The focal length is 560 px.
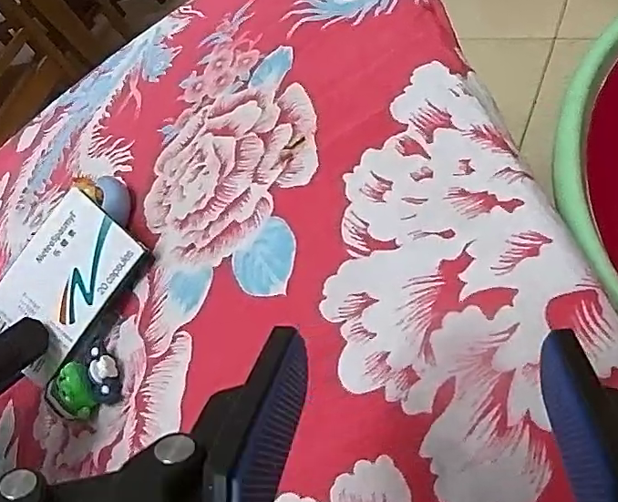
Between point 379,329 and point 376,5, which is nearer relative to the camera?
point 379,329

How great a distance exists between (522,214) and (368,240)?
5.9cm

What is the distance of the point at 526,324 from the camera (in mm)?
161

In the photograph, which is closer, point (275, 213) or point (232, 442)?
point (232, 442)

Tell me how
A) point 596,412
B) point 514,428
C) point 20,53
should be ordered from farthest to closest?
1. point 20,53
2. point 514,428
3. point 596,412

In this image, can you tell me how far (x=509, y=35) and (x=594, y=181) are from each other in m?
0.906

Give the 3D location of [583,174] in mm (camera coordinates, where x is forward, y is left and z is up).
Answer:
(209, -112, 31)

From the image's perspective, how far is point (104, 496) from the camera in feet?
0.258

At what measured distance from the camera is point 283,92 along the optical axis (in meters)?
0.290

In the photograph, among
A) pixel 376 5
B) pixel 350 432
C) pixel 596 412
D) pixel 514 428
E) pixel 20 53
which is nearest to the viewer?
pixel 596 412

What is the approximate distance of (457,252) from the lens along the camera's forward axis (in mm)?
187

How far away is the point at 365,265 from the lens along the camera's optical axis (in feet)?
0.673

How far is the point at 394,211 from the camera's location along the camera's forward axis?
0.691ft

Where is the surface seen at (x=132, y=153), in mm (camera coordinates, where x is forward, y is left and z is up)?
(345, 115, 59)

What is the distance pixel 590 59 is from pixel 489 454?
0.599 feet

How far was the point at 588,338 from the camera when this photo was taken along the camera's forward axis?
0.148m

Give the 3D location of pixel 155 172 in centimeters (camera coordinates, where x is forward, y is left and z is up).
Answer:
(31.7, 9.1, 4.3)

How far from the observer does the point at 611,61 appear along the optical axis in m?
0.223

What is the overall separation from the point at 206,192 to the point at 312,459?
0.491 feet

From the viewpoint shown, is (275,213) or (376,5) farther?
(376,5)

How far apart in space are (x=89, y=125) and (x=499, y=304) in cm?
35.5

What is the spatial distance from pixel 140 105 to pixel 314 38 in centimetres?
14.5

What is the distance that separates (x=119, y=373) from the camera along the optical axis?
0.822ft
